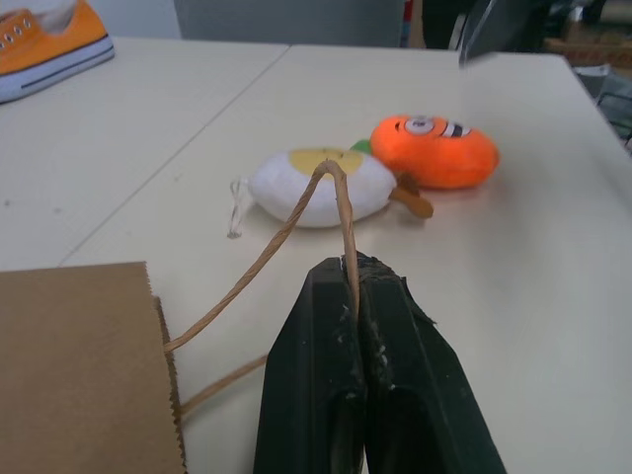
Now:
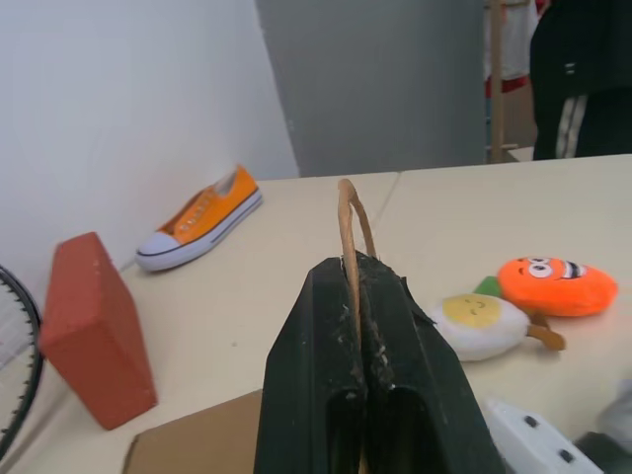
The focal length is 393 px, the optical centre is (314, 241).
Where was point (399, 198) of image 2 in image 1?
[282, 68]
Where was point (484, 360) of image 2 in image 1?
[338, 226]
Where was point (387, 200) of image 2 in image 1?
[267, 69]
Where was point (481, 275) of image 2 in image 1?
[354, 142]
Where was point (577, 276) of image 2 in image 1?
[458, 135]
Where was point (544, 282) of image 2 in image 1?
[421, 141]
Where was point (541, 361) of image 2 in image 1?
[402, 229]
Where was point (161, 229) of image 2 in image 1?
out of view
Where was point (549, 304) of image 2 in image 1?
[423, 168]
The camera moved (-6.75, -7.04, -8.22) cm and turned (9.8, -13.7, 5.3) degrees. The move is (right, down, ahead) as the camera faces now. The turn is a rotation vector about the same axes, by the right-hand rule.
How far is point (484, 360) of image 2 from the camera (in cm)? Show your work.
In image 1: (338, 226)
Lens distortion: small
Without the rotation = (338, 226) rotated by (-9.8, 13.7, -5.3) degrees = (438, 288)
Parallax in y = 288 - 360 = -72 px
Pixels from centre = 288 - 241 = 47 px
Depth = (focal length × move down - pixels from centre × move ahead) / parallax = (393 × (-7.04) - 47 × (-8.22)) / (-72) = (-2766.72 - (-386.34)) / (-72) = -2380.38 / (-72) = 33.1 cm
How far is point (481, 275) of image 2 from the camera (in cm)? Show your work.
In image 1: (354, 142)
Lens distortion: small
Without the rotation = (354, 142) rotated by (-9.8, 13.7, -5.3) degrees = (444, 200)
Parallax in y = 200 - 275 = -75 px
Pixels from centre = 200 - 241 = -41 px
Depth = (focal length × move down - pixels from centre × move ahead) / parallax = (393 × (-7.04) - (-41) × (-8.22)) / (-75) = (-2766.72 - 337.02) / (-75) = -3103.74 / (-75) = 41.4 cm
